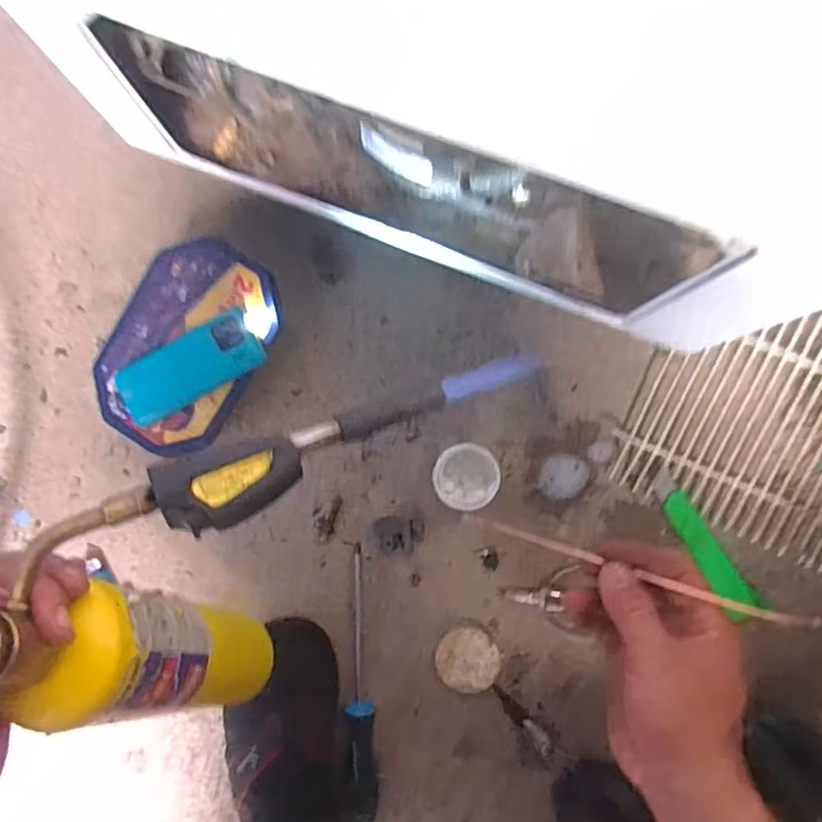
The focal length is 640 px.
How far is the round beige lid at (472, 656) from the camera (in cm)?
58.6
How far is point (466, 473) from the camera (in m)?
0.535
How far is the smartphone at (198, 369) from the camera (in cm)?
53.7
